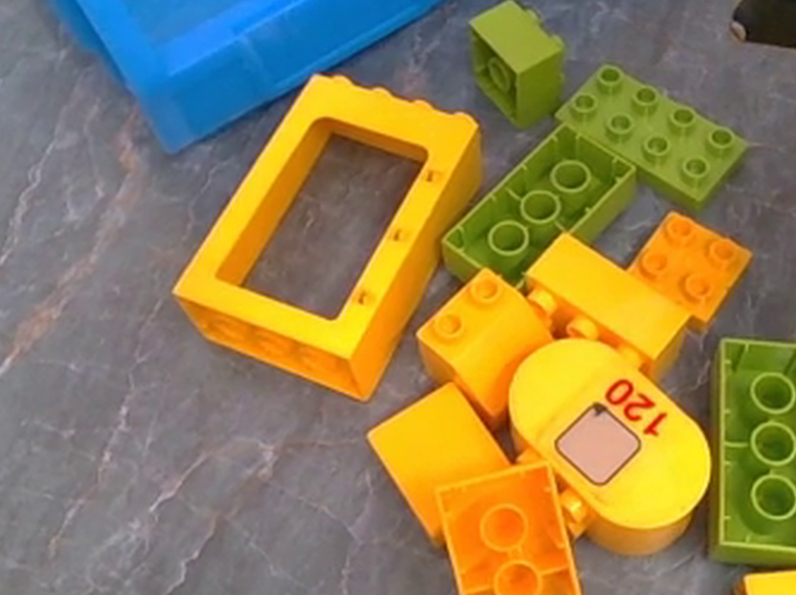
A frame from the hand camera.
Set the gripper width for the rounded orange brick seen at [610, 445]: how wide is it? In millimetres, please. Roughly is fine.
39

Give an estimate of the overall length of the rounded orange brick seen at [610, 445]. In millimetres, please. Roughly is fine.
63

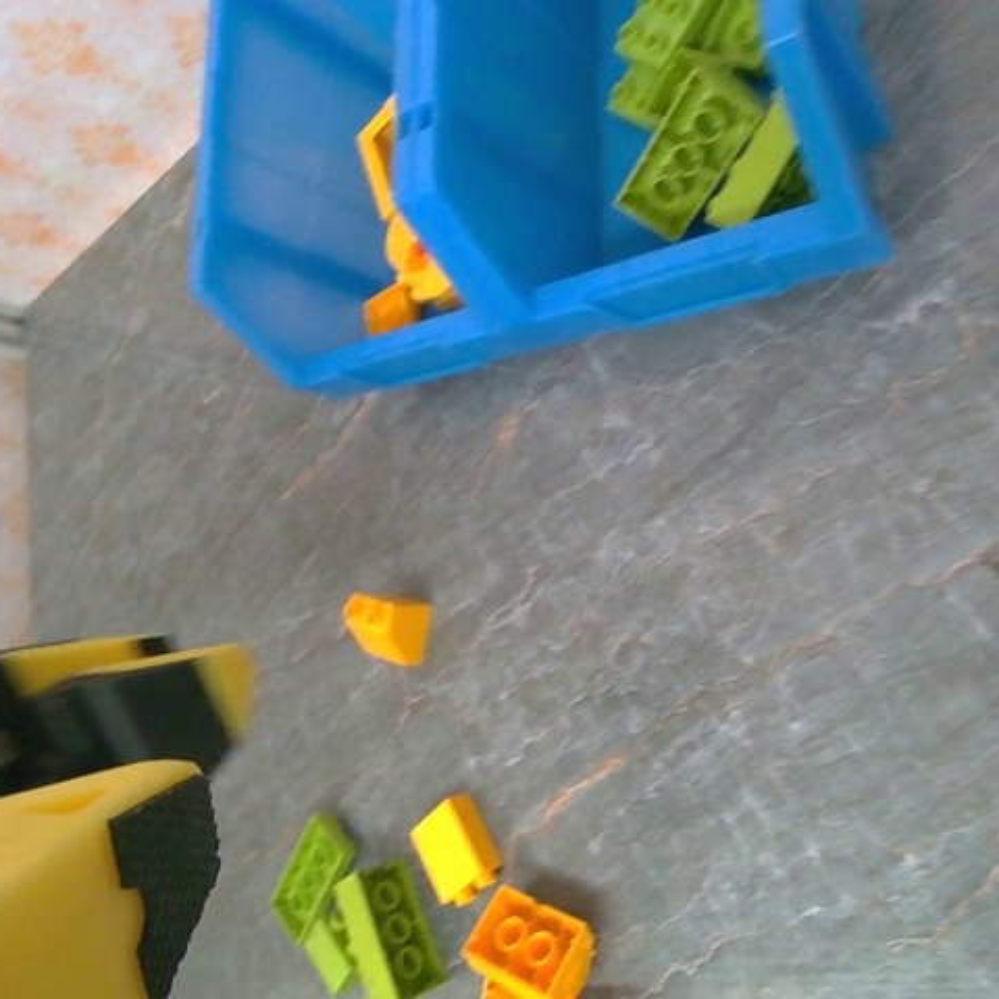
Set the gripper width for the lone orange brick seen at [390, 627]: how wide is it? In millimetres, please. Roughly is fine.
43

